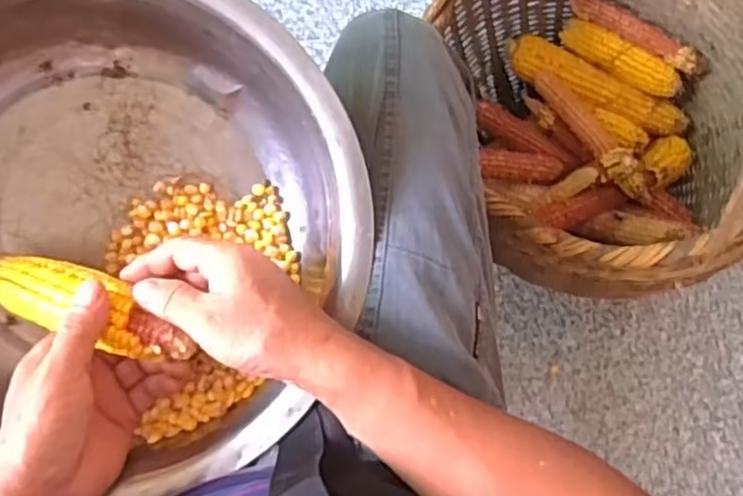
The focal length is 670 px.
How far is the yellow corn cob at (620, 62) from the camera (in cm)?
84.0
